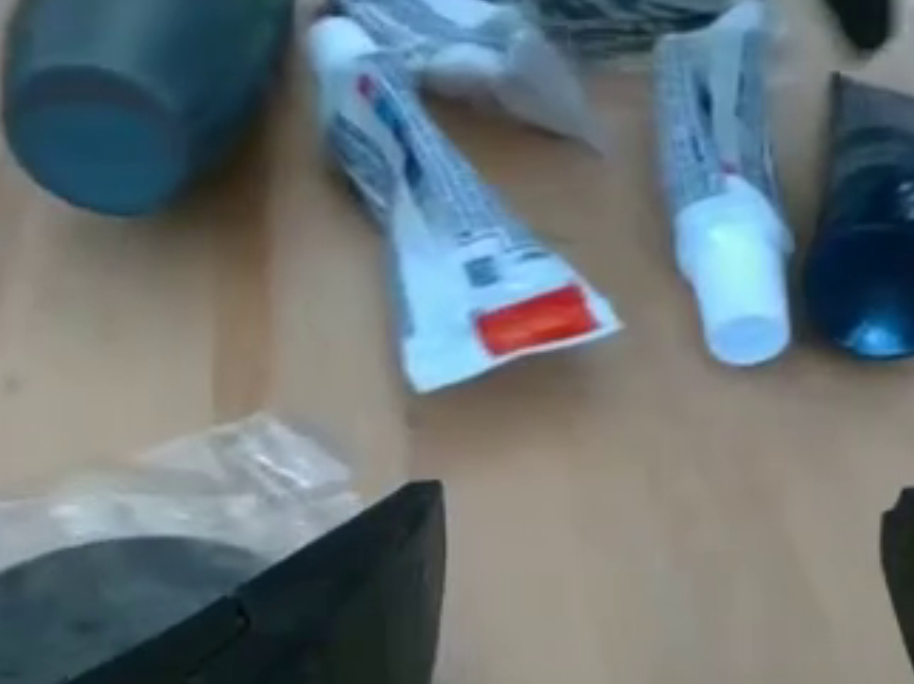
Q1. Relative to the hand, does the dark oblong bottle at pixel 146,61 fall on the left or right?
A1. left

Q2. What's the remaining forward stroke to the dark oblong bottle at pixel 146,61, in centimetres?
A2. 6.7

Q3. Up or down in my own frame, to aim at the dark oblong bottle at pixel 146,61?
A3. up

